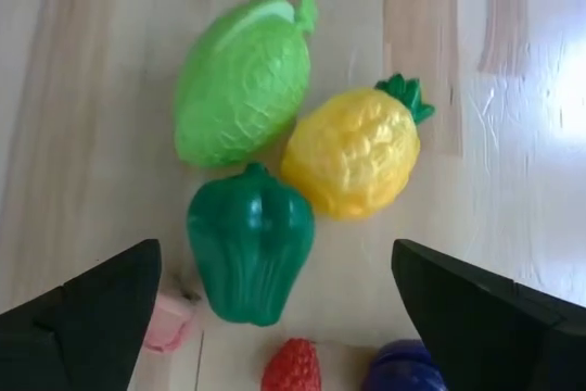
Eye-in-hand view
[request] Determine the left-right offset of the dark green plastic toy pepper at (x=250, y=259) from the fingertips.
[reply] 1.1 centimeters to the left
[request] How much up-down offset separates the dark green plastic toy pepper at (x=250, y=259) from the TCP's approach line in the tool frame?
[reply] 0.3 centimeters down
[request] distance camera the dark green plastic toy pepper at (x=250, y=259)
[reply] approximately 11.3 centimeters
